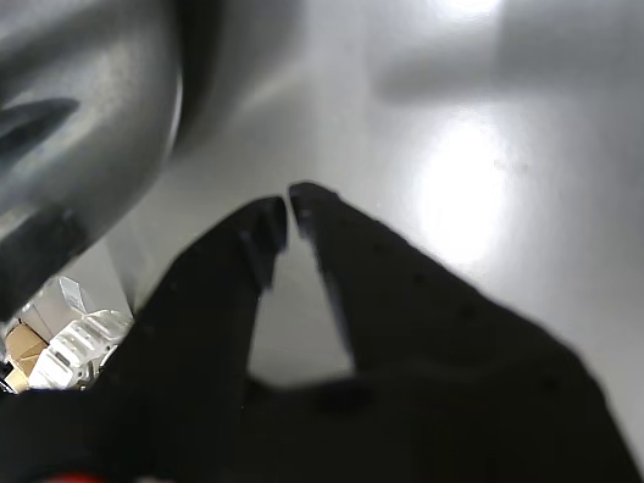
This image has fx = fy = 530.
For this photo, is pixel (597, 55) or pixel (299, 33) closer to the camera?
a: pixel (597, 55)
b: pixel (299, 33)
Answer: a
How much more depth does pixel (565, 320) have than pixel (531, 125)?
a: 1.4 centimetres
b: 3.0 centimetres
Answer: b
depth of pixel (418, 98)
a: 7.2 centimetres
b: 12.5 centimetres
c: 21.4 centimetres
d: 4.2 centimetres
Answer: b
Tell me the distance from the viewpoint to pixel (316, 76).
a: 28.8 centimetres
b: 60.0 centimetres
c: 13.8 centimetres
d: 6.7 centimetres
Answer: c
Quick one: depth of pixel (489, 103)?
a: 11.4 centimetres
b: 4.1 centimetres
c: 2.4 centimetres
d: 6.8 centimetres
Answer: a
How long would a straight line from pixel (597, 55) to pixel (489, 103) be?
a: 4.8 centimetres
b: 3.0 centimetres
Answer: b
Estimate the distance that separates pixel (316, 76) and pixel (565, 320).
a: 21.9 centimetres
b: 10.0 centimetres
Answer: b
